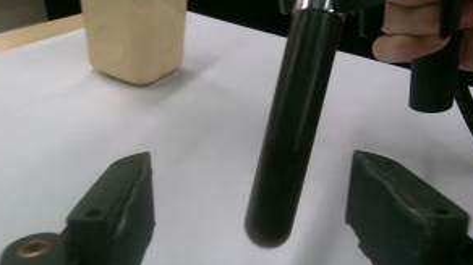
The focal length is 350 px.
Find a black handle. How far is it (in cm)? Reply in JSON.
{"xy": [316, 25], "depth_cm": 10.4}
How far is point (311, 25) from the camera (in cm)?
10.4
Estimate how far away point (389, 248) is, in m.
0.081
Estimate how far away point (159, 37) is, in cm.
33.2
